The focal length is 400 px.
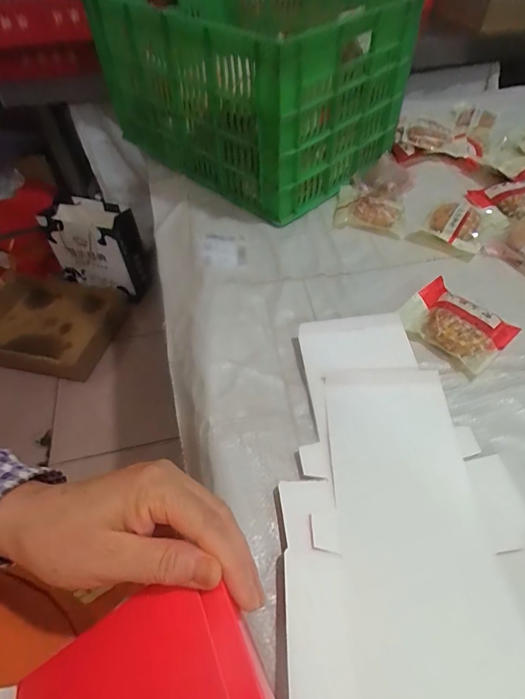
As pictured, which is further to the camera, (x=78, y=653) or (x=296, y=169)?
(x=296, y=169)

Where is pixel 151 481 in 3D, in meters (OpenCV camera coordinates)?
(-0.062, 0.073, 0.229)

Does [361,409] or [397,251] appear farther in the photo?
[397,251]

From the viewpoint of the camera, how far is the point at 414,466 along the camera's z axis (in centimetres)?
38.7

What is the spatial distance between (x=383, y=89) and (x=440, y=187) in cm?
18.7

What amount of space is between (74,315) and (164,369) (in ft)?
1.140

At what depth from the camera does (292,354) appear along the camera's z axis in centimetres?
47.7

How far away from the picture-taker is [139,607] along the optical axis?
0.230 metres

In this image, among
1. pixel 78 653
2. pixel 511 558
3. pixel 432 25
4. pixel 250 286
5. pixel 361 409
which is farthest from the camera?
pixel 432 25

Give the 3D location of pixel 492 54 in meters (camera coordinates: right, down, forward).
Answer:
(0.674, -0.867, 1.125)

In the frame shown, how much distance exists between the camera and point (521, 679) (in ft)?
0.925

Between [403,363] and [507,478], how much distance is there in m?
0.143

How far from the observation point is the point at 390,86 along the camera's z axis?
1.992 feet

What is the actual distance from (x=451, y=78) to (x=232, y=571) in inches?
57.52

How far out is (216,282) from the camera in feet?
1.758

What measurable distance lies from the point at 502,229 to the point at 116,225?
1.111m

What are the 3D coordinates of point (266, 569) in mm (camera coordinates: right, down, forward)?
(4, 174, 325)

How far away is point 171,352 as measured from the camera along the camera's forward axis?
0.521 meters

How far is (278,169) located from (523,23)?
1.097 meters

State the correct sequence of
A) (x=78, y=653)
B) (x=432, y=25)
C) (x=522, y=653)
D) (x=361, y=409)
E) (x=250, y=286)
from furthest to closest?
(x=432, y=25) > (x=250, y=286) > (x=361, y=409) > (x=522, y=653) > (x=78, y=653)

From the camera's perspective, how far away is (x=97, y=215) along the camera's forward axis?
1292 millimetres

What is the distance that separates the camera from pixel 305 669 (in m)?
0.271

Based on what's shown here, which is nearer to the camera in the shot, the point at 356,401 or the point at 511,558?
the point at 511,558
